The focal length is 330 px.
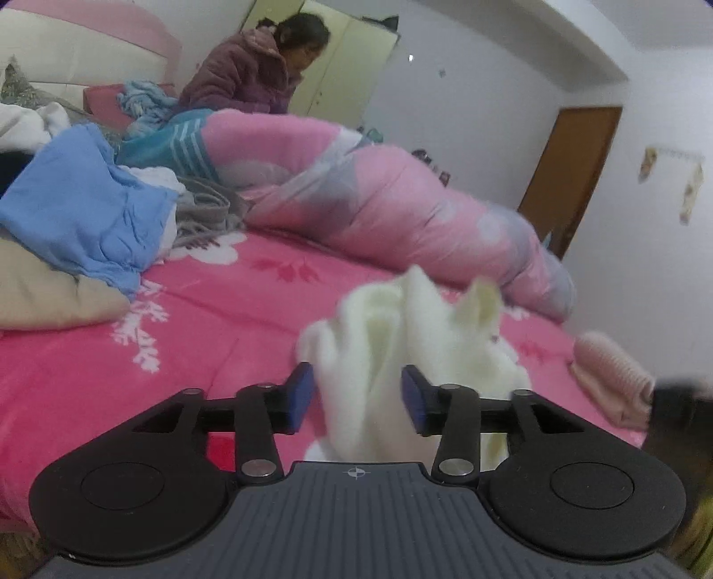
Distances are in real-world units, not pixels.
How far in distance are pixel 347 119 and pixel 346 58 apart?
436mm

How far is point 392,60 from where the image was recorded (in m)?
2.139

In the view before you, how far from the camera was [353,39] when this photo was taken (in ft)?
5.669

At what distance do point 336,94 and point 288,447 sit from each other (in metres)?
2.172

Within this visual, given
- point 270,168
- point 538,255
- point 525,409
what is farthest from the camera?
point 538,255

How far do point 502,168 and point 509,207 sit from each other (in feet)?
1.173

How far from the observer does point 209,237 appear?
56.4 cm

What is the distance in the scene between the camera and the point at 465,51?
2114 millimetres

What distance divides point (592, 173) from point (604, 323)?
107.5cm

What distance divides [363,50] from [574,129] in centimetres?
177.6

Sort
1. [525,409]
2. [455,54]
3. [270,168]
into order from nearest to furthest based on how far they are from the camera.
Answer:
[525,409], [270,168], [455,54]

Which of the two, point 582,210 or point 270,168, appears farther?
point 582,210

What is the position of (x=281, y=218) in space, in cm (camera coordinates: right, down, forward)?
(-15.8, -15.3, 66.8)

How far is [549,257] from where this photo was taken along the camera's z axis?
110.7 cm

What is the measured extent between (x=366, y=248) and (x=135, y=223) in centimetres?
48.8

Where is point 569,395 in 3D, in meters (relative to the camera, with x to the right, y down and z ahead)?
(0.444, 0.216, 0.579)

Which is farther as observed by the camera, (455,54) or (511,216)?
(455,54)

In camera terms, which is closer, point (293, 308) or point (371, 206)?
point (293, 308)

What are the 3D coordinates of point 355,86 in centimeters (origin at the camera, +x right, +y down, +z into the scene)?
(-1.7, -134.5, 189.4)

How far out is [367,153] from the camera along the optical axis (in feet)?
2.331

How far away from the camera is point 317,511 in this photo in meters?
0.050

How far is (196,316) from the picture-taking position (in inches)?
13.78

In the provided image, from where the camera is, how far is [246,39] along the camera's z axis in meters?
0.747
